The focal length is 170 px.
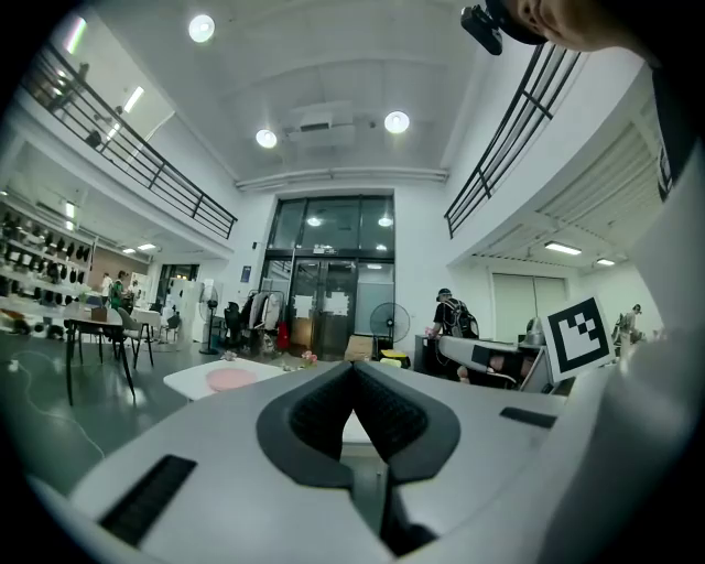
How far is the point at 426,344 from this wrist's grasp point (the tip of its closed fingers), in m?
3.120

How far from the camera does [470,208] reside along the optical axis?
2946 mm

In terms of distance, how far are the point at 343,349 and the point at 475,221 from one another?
3968 mm

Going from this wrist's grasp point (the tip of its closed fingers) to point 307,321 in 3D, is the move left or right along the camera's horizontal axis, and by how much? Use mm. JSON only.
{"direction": "left", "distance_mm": 1144}

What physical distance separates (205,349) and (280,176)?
515.3 cm

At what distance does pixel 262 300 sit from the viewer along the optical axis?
12.497 feet

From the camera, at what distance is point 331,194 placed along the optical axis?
15.886 ft

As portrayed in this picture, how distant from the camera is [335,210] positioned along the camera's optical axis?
4873 millimetres

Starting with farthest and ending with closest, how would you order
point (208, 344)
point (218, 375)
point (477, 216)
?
point (208, 344)
point (477, 216)
point (218, 375)

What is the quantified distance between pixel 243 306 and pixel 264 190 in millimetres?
3936

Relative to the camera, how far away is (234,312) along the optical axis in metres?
2.848

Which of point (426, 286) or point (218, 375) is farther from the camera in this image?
point (426, 286)

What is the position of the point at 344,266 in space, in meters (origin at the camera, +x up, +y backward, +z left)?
(0.336, -4.375, 0.206)

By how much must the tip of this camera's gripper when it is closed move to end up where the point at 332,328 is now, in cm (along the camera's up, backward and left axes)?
(-119.9, -394.1, 50.5)

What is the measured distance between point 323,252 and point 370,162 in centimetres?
301.2

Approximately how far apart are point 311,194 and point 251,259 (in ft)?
8.848

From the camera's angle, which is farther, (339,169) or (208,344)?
(339,169)

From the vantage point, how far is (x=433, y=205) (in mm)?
4211

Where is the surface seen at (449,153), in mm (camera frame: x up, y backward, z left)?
(3288, -3404, -2567)

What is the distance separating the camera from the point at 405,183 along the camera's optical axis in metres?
4.457

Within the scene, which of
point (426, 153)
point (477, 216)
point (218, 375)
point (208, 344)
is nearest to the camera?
point (218, 375)

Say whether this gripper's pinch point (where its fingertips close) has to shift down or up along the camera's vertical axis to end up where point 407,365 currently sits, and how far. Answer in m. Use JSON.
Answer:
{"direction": "down", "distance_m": 1.449}

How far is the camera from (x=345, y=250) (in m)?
4.401

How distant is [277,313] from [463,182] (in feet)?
18.093

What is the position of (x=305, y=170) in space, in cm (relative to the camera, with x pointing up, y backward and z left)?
(320.2, -432.6, 136.3)

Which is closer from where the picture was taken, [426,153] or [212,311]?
[212,311]

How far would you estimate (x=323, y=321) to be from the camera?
13.495ft
